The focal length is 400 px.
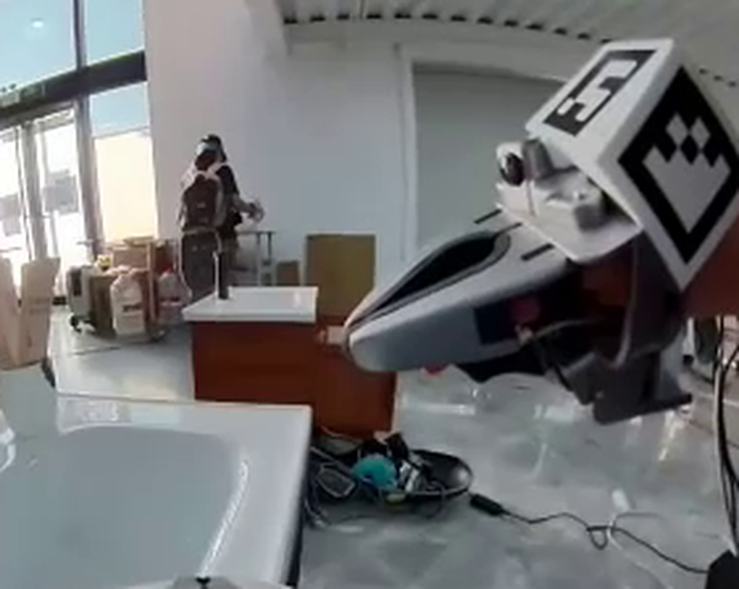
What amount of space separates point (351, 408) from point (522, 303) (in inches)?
45.13

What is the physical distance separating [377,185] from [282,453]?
11.735 ft

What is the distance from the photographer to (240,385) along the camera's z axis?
1191mm

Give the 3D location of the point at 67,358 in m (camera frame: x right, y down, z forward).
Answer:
(-2.004, 0.370, 2.139)

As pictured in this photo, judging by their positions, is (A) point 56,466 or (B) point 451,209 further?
(B) point 451,209

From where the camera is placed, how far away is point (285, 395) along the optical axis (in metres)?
1.217

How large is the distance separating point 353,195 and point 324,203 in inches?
10.46

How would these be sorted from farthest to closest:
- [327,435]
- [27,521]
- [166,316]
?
[166,316]
[327,435]
[27,521]

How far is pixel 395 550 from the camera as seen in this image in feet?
4.022

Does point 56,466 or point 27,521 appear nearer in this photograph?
point 27,521

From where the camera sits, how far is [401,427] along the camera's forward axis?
2.179 m

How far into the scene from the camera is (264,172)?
3614 millimetres

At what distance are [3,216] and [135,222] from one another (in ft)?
6.145

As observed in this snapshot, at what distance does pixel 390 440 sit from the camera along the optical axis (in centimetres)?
168.2

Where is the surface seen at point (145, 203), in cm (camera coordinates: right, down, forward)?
(-223.7, -105.7, 377.4)

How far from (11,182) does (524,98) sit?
5521 millimetres

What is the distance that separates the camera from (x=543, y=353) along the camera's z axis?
0.681 feet

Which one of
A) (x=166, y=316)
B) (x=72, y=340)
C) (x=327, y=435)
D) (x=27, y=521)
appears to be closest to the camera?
(x=27, y=521)

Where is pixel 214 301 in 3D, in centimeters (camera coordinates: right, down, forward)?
(-54.3, 1.0, 136.5)

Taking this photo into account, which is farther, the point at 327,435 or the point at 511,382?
the point at 511,382

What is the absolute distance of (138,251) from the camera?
326.2 centimetres

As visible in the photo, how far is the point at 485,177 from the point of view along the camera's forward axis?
3860 mm

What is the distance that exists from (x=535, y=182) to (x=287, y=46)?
403.3 centimetres
